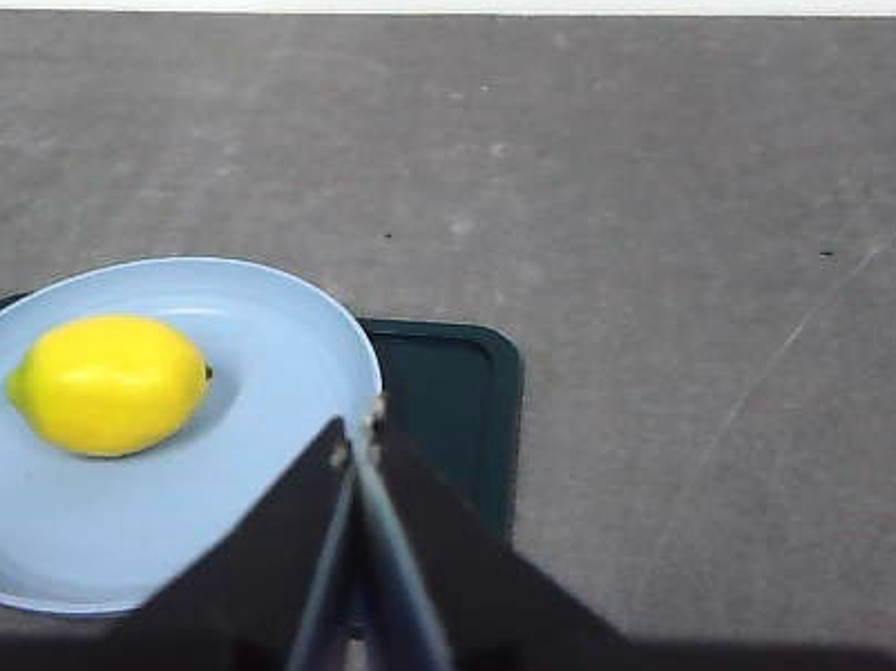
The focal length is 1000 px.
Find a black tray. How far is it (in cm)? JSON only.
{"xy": [450, 374], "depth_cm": 45.9}
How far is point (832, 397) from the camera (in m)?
0.442
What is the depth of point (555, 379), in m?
0.461
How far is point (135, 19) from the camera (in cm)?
80.4
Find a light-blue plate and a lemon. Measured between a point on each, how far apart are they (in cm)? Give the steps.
Light-blue plate: at (36, 526), depth: about 39.3 cm
Lemon: at (106, 385), depth: about 39.2 cm
Offset in the image plane: about 6.1 cm
Depth offset = 39.3 - 39.2 = 0.1 cm
Total distance = sqrt(offset in the image plane^2 + depth offset^2) = sqrt(6.1^2 + 0.1^2) = 6.1 cm
